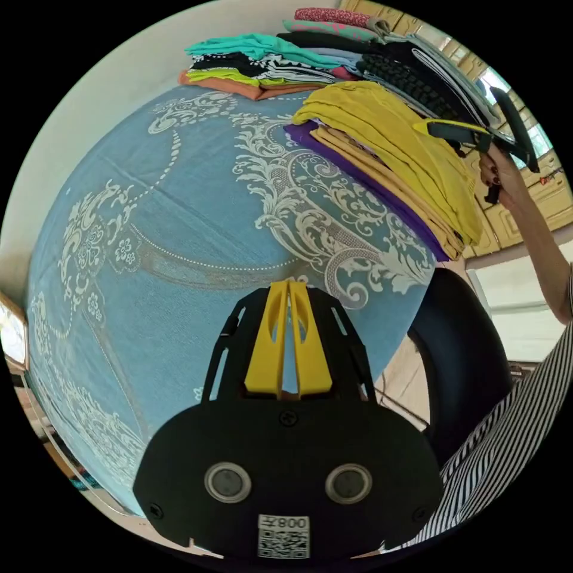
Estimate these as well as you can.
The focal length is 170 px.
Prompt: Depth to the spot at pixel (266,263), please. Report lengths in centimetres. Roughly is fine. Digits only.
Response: 24

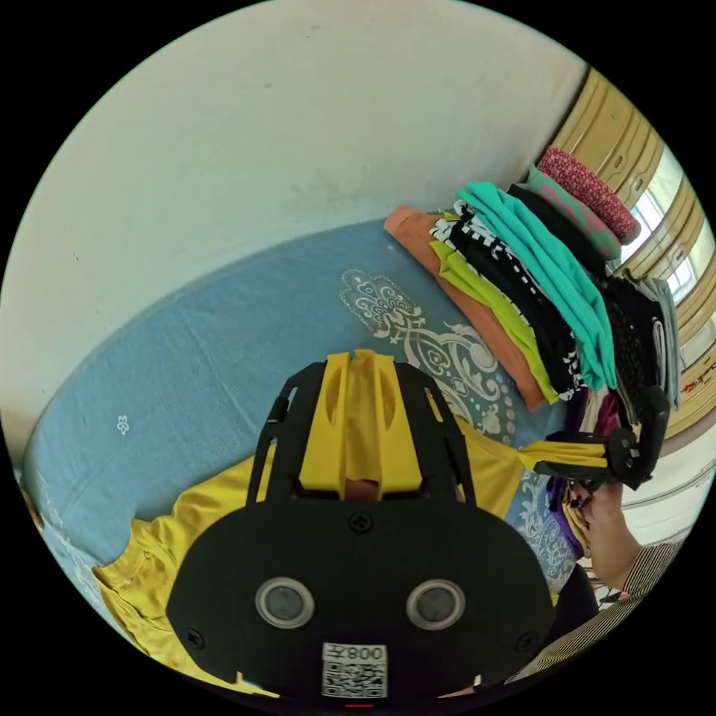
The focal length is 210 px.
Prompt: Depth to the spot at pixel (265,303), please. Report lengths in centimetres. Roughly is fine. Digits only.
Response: 33

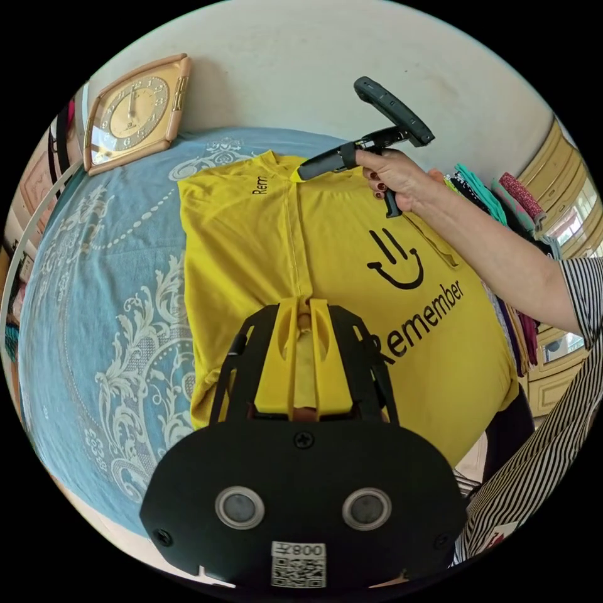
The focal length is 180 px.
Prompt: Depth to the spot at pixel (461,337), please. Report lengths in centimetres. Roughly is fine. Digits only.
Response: 33

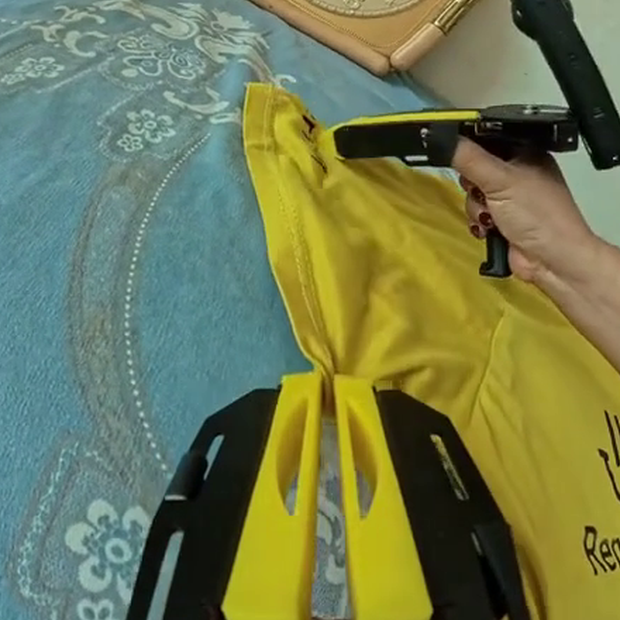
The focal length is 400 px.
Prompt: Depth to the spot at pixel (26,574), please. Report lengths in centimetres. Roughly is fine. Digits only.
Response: 14

